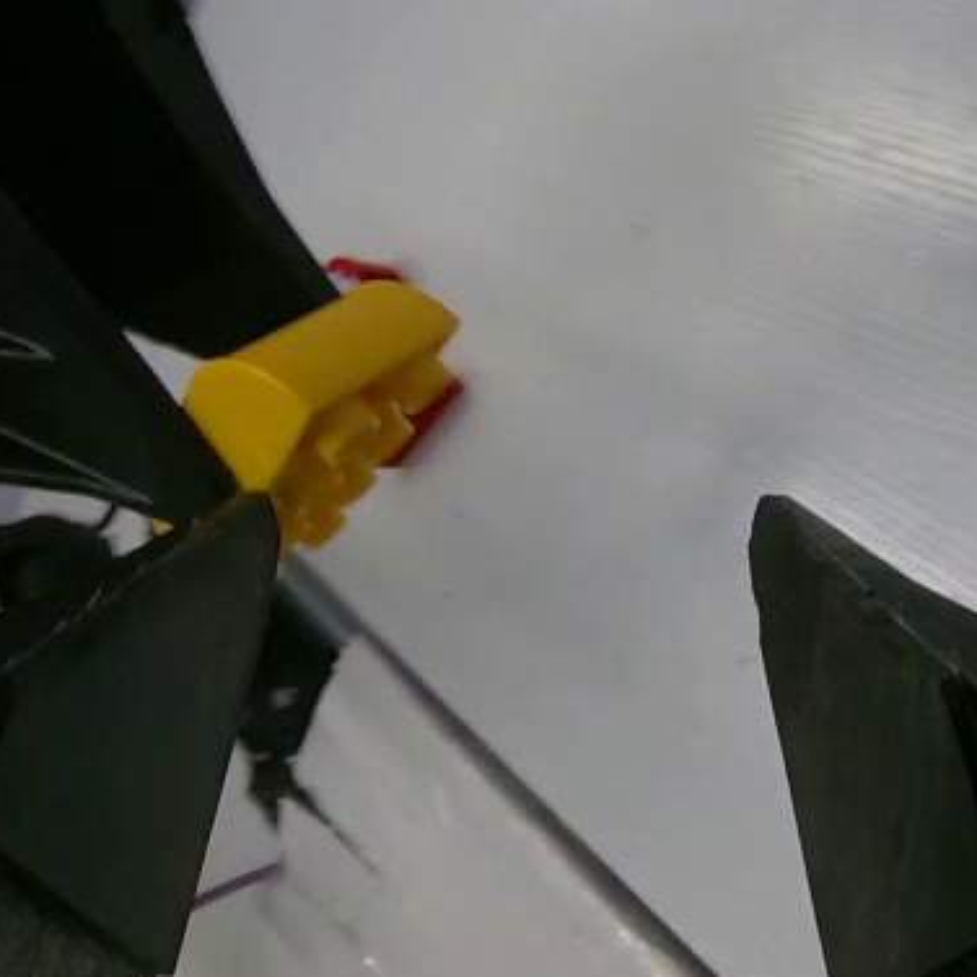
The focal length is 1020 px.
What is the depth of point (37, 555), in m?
0.500
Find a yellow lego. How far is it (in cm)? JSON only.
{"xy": [304, 408], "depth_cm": 13.7}
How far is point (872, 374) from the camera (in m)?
0.349
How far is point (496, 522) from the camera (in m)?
0.468
